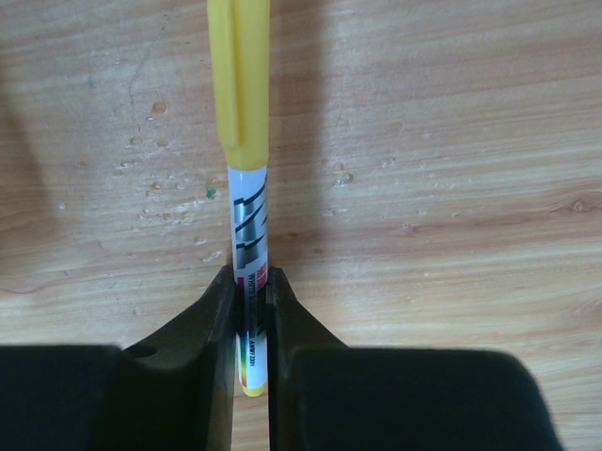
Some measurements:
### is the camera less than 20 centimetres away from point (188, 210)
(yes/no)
yes

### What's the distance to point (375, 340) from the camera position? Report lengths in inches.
6.9 inches

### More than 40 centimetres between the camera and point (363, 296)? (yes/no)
no

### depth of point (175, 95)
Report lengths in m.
0.110 metres

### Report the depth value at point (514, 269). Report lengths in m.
0.157 metres

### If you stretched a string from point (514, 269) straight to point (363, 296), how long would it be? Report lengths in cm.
5.7 centimetres

